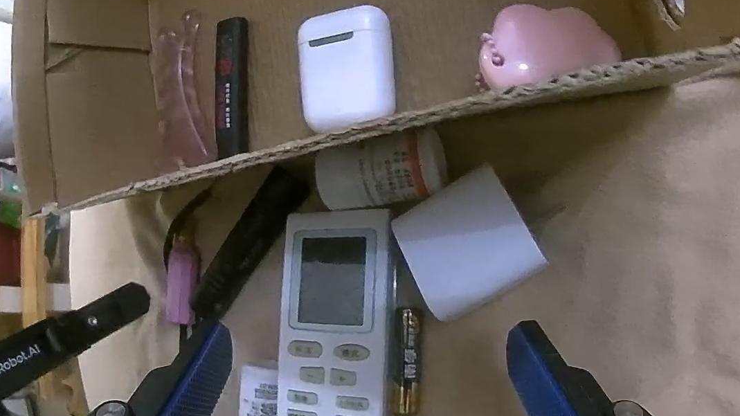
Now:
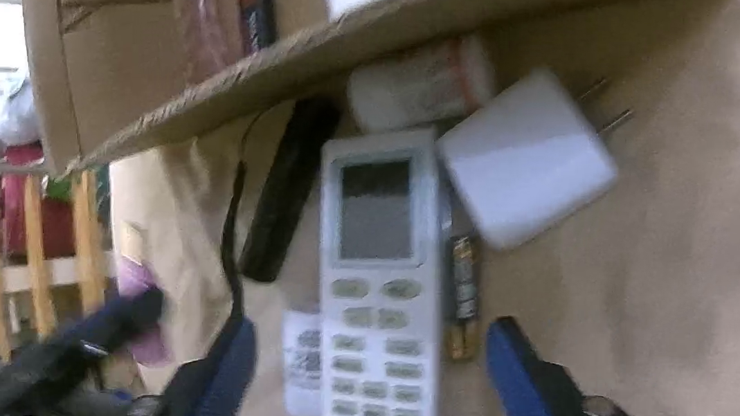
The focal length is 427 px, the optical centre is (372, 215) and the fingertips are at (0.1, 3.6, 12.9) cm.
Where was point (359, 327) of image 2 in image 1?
[312, 383]
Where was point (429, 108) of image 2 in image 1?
[386, 192]
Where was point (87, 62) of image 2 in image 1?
[68, 107]
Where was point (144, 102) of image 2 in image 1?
[118, 156]
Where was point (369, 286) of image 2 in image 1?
[323, 347]
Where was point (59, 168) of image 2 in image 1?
[34, 209]
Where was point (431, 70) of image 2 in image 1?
[390, 160]
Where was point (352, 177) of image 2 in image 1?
[311, 249]
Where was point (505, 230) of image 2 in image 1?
[445, 304]
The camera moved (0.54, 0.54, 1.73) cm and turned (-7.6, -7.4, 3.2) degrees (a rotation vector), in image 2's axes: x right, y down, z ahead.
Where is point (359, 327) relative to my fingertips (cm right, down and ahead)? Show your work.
Same point in image 1: (312, 383)
Lens distortion: too large to triangulate
Depth ≈ 14.3 cm
Right of the camera = (x - centre x) * depth / focal length = (359 - 372) * 14.3 / 427 = -0.4 cm
Down from the camera = (y - centre y) * depth / focal length = (327 - 215) * 14.3 / 427 = 3.8 cm
Offset = (right, down, depth) - fingertips = (-0.4, 3.8, 14.3) - (0.1, 3.6, 12.9) = (-0.5, 0.2, 1.4) cm
Between the fingers? maybe
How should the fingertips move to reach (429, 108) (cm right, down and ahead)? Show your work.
Same point in image 1: (386, 192)
Lens distortion: too large to triangulate
Depth ≈ 13.4 cm
Right of the camera = (x - centre x) * depth / focal length = (429 - 372) * 13.4 / 427 = 1.8 cm
Down from the camera = (y - centre y) * depth / focal length = (108 - 215) * 13.4 / 427 = -3.4 cm
Offset = (right, down, depth) - fingertips = (1.8, -3.4, 13.4) - (0.1, 3.6, 12.9) = (1.7, -7.0, 0.5) cm
Between the fingers? no
